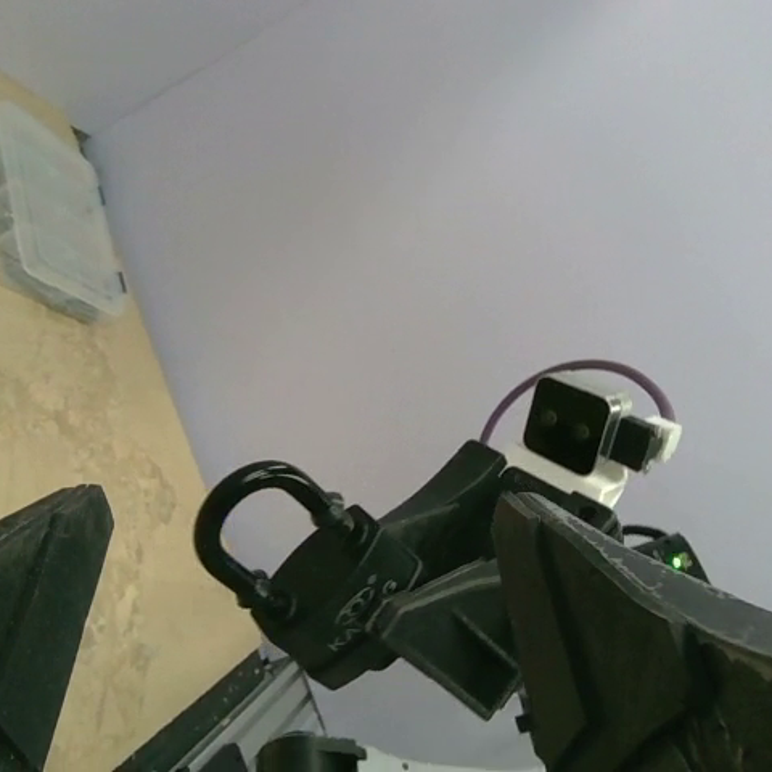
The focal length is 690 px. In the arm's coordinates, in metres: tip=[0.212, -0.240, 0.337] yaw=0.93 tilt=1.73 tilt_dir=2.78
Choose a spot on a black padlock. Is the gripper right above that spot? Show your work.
Black padlock: pixel (312, 607)
Spot straight below the gripper: left of the image
Error right in the image ≈ 0.068 m
Error up in the image ≈ 0.042 m
Image right, in the arm's axes = (cos(yaw), sin(yaw)) = (cos(0.93), sin(0.93)) = (0.598, 0.802)
Image up, in the arm's axes = (-sin(yaw), cos(yaw)) = (-0.802, 0.598)
Move = error right × image right + error up × image up = 0.068 × (0.598, 0.802) + 0.042 × (-0.802, 0.598) = (0.007, 0.080) m
Goal = tip + move = (0.212, -0.240) + (0.007, 0.080) = (0.219, -0.160) m
Distance to move = √(0.007² + 0.080²) = 0.080 m
Lined up (within 0.02 m)? 0.080 ≥ 0.02, so no
